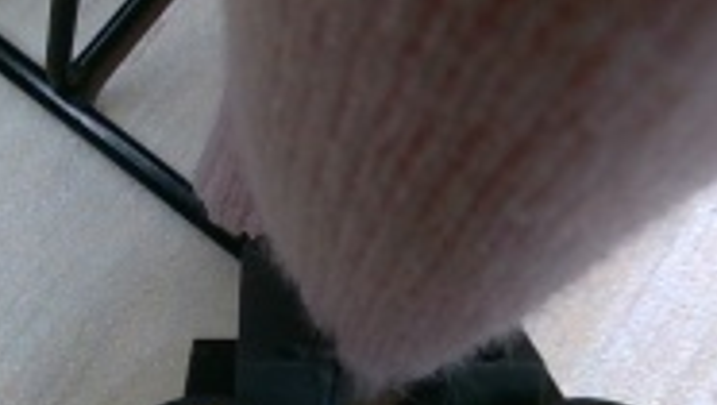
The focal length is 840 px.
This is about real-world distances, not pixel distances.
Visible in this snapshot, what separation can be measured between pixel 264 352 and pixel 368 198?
1.9 centimetres

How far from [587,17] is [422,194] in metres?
0.019

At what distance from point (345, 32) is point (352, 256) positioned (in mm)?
23

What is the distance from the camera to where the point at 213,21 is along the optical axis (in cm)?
13.0

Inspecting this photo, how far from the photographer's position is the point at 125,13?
12.5 cm

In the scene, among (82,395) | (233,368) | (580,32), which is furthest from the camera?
(82,395)

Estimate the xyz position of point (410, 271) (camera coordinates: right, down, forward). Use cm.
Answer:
(0.4, 0.6, 7.5)

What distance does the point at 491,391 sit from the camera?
0.254 feet

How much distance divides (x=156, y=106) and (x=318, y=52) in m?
0.069

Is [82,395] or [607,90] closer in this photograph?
[607,90]

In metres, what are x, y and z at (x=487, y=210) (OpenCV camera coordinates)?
(0.010, 0.001, 0.068)

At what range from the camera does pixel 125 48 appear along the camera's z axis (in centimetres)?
12.6

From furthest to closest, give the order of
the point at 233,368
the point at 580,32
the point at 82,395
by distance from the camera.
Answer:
the point at 82,395 → the point at 233,368 → the point at 580,32

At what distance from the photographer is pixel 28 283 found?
0.393 feet

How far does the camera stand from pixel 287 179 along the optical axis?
7.4 cm

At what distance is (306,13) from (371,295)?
2.9 cm

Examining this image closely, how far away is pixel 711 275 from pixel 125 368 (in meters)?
0.089

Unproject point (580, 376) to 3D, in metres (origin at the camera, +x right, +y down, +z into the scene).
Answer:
(0.033, 0.026, 0.127)

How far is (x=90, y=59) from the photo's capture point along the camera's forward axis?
123 mm

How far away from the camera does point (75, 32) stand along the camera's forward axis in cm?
11.9

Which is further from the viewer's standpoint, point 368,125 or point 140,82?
point 140,82

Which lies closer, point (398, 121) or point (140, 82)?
point (398, 121)

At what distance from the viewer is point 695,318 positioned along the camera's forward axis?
130 millimetres
